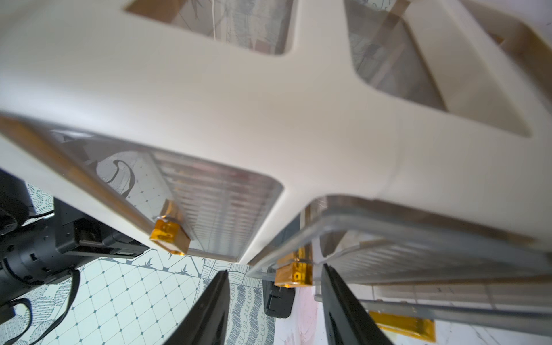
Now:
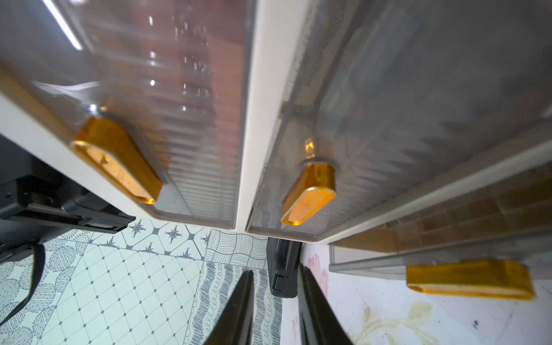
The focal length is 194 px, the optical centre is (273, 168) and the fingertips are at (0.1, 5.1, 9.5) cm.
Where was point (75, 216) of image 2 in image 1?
[109, 247]
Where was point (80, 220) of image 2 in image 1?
[111, 250]
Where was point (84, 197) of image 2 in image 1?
[119, 234]
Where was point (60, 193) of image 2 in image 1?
[100, 229]
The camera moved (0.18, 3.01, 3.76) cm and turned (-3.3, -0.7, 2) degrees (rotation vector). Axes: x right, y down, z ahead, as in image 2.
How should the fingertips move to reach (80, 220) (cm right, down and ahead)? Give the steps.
In image 1: (111, 250)
Lens distortion: small
Without the rotation = (111, 250) rotated by (3.3, 0.7, -2) degrees = (121, 242)
Disparity in x = 121 − 80 = 41 px
Pixels from centre = 121 − 273 = -152 px
Depth = (focal length × move right − pixels from centre × move ahead) / disparity = (194 × 0.18 − (-152) × 3.76) / 41 = (34.92 − (-571.52)) / 41 = 606.44 / 41 = 14.8 cm
Right of the camera ≈ -14.8 cm
Down from the camera ≈ 3.7 cm
Offset = (right, down, depth) − fingertips = (-14.8, 3.7, 14.8) − (0.1, 5.1, 9.5) = (-14.9, -1.4, 5.3) cm
Would closing now pinch that exact spot? no
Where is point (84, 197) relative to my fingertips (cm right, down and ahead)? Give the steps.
In image 1: (119, 234)
Lens distortion: small
Without the rotation = (119, 234) rotated by (3.3, 0.7, -2) degrees = (128, 226)
Disparity in x = 128 − 84 = 44 px
Pixels from centre = 128 − 273 = -145 px
Depth = (focal length × move right − pixels from centre × move ahead) / disparity = (194 × 0.18 − (-145) × 3.76) / 44 = (34.92 − (-545.2)) / 44 = 580.12 / 44 = 13.2 cm
Right of the camera ≈ -12.9 cm
Down from the camera ≈ 1.8 cm
Offset = (right, down, depth) − fingertips = (-12.9, 1.8, 13.2) − (0.1, 5.1, 9.5) = (-13.0, -3.3, 3.7) cm
Would closing now pinch that exact spot? no
